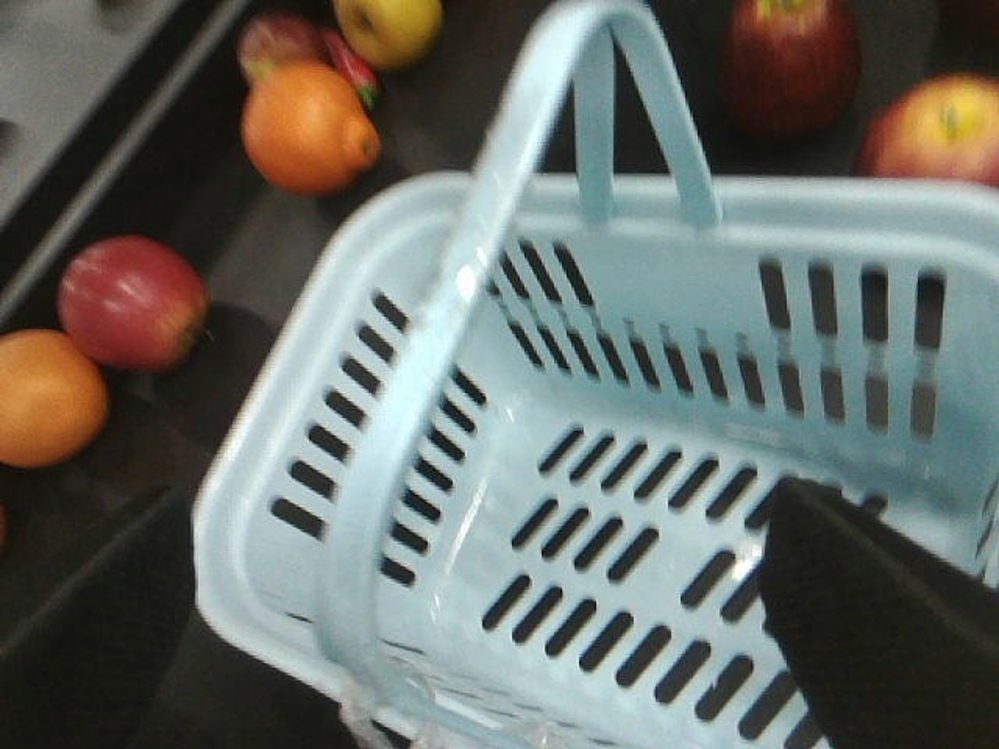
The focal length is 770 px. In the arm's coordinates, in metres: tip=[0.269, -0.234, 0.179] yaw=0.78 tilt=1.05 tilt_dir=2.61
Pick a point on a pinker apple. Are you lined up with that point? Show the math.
Pinker apple: at (938, 131)
Where the gripper would land, going straight down: (723, 747)
Offset right in the image ≈ 0.140 m
Offset up in the image ≈ 0.221 m
Image right, in the arm's axes = (cos(yaw), sin(yaw)) = (cos(0.78), sin(0.78)) = (0.711, 0.703)
Image up, in the arm's axes = (-sin(yaw), cos(yaw)) = (-0.703, 0.711)
Move = offset right * image right + offset up * image up = 0.140 * (0.711, 0.703) + 0.221 * (-0.703, 0.711) = (-0.056, 0.256) m
New position = tip + move = (0.269, -0.234) + (-0.056, 0.256) = (0.213, 0.022) m
Distance to move = sqrt((-0.056)^2 + 0.256^2) = 0.262 m
Lined up (within 0.02 m)? 0.262 >= 0.02, so no
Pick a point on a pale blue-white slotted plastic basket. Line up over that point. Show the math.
Pale blue-white slotted plastic basket: at (539, 390)
Where the gripper would land, going straight down: (723, 747)
Offset right in the image ≈ -0.065 m
Offset up in the image ≈ 0.174 m
Image right, in the arm's axes = (cos(yaw), sin(yaw)) = (cos(0.78), sin(0.78)) = (0.711, 0.703)
Image up, in the arm's axes = (-sin(yaw), cos(yaw)) = (-0.703, 0.711)
Move = offset right * image right + offset up * image up = -0.065 * (0.711, 0.703) + 0.174 * (-0.703, 0.711) = (-0.169, 0.078) m
New position = tip + move = (0.269, -0.234) + (-0.169, 0.078) = (0.100, -0.156) m
Distance to move = sqrt((-0.169)^2 + 0.078^2) = 0.186 m
Lined up before moving (within 0.02 m)? 0.186 >= 0.02, so no
